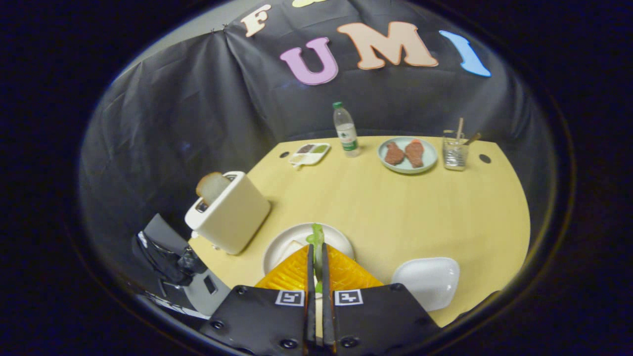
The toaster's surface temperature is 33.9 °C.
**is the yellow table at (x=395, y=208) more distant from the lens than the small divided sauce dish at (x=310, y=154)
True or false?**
false

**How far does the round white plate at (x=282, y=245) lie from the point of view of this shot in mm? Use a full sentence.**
In this image, the depth of the round white plate at (x=282, y=245) is roughly 355 mm.

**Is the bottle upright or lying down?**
Upright

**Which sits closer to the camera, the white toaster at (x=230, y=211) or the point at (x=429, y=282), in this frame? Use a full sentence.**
Of the white toaster at (x=230, y=211) and the point at (x=429, y=282), the shallower in depth is the point at (x=429, y=282).

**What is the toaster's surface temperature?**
The toaster's surface temperature is 33.9 °C.

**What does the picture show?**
A gripper reaches over a pale yellow table set with plates of food, a bottle and a white toaster, with colorful letters on a dark backdrop behind.

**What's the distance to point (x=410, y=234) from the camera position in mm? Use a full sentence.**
Relative to the camera, point (x=410, y=234) sits at a depth of 301 mm.

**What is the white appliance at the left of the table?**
A toaster

